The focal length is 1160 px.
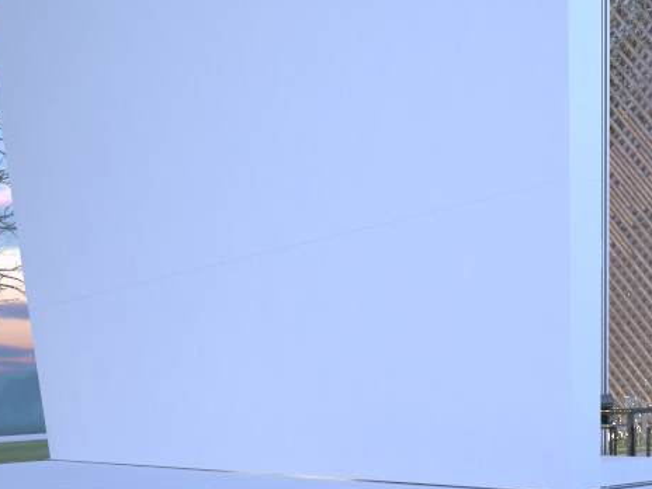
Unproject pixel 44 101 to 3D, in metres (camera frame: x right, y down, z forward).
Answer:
(-2.33, -1.04, 11.37)

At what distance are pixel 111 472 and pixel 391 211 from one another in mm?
3701

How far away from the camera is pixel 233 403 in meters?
8.63

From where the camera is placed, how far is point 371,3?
7.14m

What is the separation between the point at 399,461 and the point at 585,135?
2056 mm

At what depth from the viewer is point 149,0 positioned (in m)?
9.47

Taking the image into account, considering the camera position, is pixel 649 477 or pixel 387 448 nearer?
pixel 649 477

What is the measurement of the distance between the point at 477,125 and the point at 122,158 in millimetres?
4320

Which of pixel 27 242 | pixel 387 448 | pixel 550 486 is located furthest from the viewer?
pixel 27 242

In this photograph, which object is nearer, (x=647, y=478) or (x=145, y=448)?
(x=647, y=478)

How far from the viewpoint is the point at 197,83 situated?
8.90 metres

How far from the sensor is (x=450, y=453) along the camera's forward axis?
21.2 ft

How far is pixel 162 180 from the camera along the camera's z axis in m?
9.45

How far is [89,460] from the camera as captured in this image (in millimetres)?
11147

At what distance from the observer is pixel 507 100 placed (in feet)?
20.2

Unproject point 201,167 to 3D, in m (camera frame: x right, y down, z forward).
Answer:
(-0.83, -0.45, 8.90)

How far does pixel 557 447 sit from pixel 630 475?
0.49 m

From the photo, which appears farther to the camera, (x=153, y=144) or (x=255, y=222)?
(x=153, y=144)

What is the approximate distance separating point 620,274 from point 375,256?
396 cm

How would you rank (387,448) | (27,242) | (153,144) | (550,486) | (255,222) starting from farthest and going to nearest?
(27,242) → (153,144) → (255,222) → (387,448) → (550,486)

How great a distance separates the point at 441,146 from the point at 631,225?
4222mm

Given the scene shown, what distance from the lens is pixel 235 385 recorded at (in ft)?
28.2

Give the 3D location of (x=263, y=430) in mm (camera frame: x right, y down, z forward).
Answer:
(-451, 1173, 8264)
